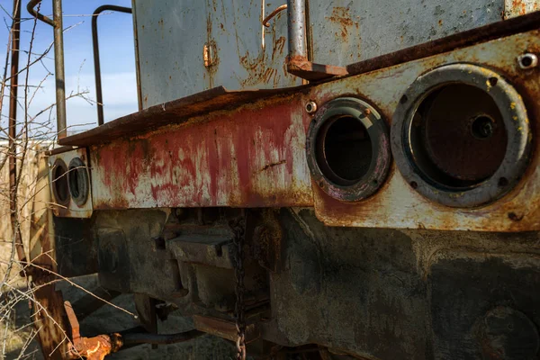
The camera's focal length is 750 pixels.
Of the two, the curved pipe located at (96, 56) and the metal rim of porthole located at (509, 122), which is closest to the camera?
the metal rim of porthole
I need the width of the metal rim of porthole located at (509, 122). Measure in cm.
27 cm
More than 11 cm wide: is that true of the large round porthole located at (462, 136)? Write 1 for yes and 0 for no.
1
